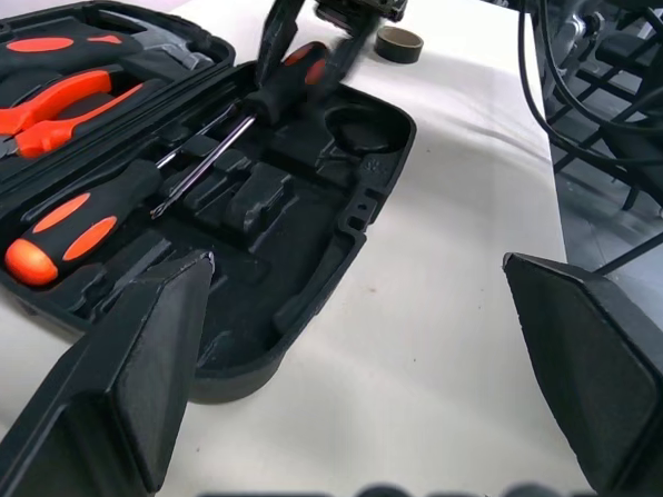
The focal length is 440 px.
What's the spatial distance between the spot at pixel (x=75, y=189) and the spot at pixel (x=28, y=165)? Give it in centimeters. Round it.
Taking depth into account, the spot at pixel (x=75, y=189) and the spot at pixel (x=28, y=165) are 2 cm apart.
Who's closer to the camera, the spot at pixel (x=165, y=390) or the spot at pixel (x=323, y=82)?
Out of the spot at pixel (x=165, y=390) and the spot at pixel (x=323, y=82), closest to the camera is the spot at pixel (x=165, y=390).
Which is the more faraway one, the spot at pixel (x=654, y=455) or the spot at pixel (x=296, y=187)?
Between the spot at pixel (x=654, y=455) and the spot at pixel (x=296, y=187), the object deeper in the scene is the spot at pixel (x=296, y=187).
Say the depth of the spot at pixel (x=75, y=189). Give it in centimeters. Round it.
The depth of the spot at pixel (x=75, y=189) is 20 cm.
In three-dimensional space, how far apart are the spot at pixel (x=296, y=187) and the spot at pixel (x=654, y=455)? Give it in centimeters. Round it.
The 3D distance between the spot at pixel (x=296, y=187) and the spot at pixel (x=654, y=455) comes to 21 cm.
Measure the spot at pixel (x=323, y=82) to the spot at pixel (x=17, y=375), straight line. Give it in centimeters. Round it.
The real-world distance between the spot at pixel (x=323, y=82) and the spot at pixel (x=17, y=375) is approximately 23 cm.
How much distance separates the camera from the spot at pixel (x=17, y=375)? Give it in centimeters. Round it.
The estimated depth of the spot at pixel (x=17, y=375) from the camera is 16 cm.
